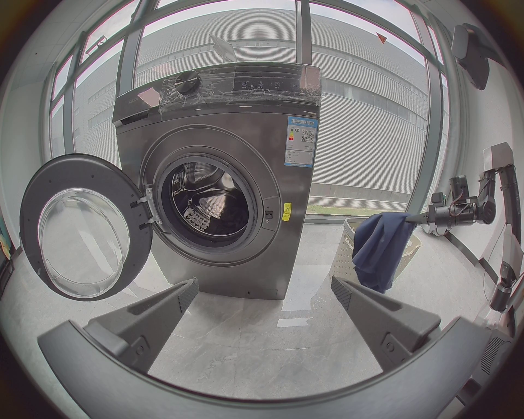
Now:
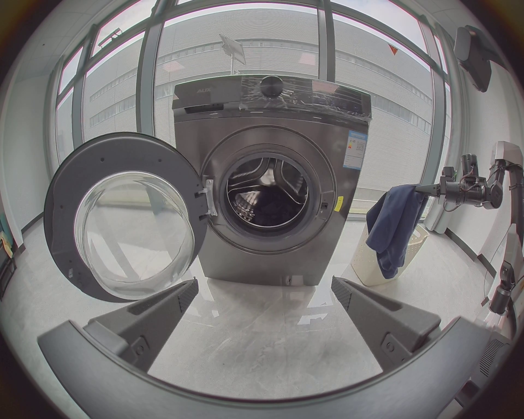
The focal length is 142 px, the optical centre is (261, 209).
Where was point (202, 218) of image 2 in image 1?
[142, 227]
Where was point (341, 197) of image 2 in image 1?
[288, 204]
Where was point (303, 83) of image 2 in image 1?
[224, 69]
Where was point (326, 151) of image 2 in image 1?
[259, 147]
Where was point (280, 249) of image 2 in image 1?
[229, 261]
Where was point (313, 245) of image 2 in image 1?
[265, 258]
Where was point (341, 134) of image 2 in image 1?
[277, 122]
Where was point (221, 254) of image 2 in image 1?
[175, 262]
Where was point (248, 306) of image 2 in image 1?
[205, 316]
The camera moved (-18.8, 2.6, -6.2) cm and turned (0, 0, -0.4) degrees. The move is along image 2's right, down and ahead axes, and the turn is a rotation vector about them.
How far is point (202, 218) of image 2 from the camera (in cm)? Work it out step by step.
In image 1: (142, 227)
Lens distortion: too large to triangulate
Estimated depth: about 43.2 cm
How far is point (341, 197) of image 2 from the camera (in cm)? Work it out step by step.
In image 1: (288, 204)
Lens distortion: too large to triangulate
Estimated depth: about 42.6 cm
